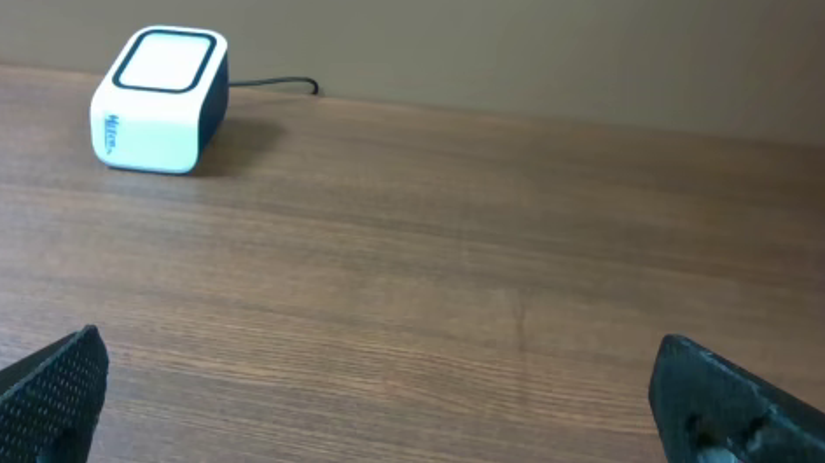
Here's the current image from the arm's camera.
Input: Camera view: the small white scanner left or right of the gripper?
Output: Left.
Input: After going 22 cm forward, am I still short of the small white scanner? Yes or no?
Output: Yes.
